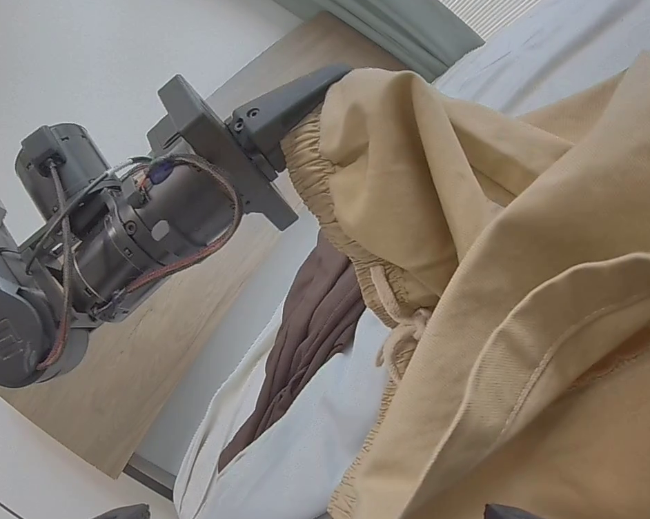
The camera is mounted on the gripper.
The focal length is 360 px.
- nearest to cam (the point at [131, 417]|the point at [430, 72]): The point at [131, 417].
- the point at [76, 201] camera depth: 7 in.
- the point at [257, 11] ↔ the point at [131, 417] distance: 53 in.
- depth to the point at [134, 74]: 37 in.
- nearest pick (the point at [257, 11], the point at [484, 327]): The point at [484, 327].
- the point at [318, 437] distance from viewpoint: 10 in.
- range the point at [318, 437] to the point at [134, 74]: 44 in.
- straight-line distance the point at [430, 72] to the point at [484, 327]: 52 in.
